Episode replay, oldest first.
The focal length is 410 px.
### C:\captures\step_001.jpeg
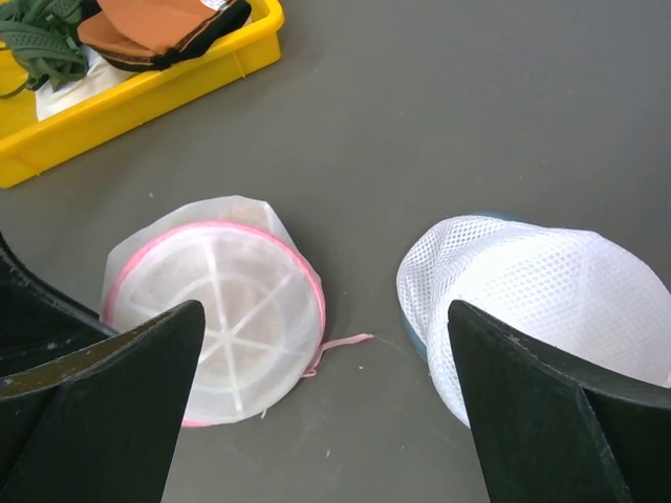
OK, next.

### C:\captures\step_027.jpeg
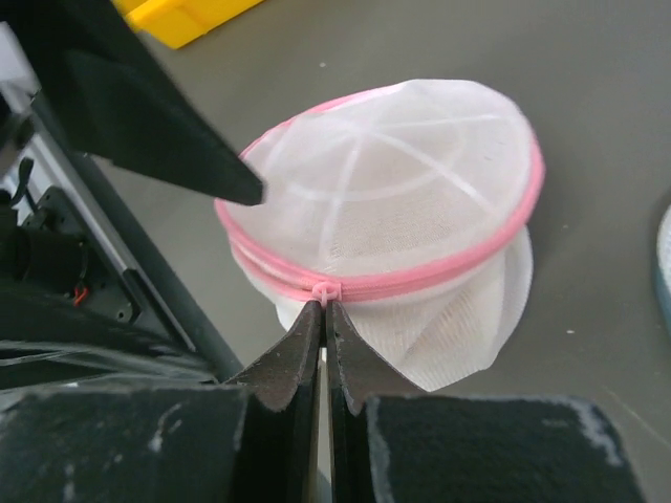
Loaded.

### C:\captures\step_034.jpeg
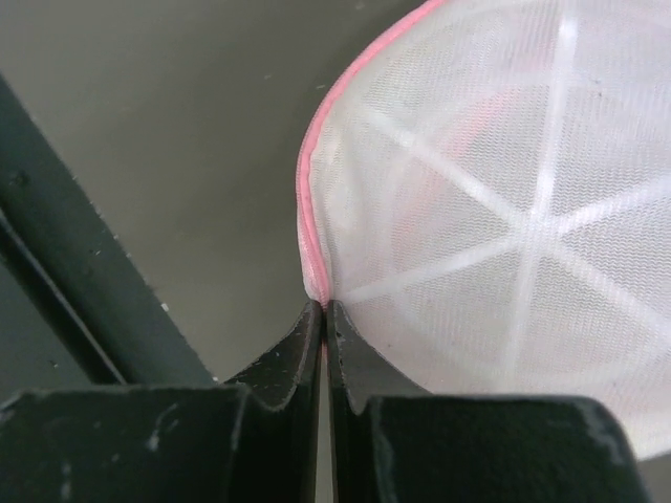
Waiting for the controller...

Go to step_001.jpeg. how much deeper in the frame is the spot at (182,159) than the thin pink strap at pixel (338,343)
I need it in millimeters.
Something like 81 mm.
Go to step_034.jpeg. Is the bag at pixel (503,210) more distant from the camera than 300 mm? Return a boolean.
False
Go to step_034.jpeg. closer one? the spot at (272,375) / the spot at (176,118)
Looks like the spot at (272,375).
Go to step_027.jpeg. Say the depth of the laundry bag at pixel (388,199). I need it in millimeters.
160 mm or so.
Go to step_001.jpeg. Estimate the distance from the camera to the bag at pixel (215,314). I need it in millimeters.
It's 298 mm away.
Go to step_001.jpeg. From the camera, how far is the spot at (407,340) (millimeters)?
Maybe 349 mm.
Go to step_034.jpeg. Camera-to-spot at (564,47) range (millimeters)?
I'd say 173 mm.
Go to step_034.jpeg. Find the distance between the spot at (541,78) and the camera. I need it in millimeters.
About 174 mm.
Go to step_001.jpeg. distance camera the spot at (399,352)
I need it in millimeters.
347 mm, roughly.
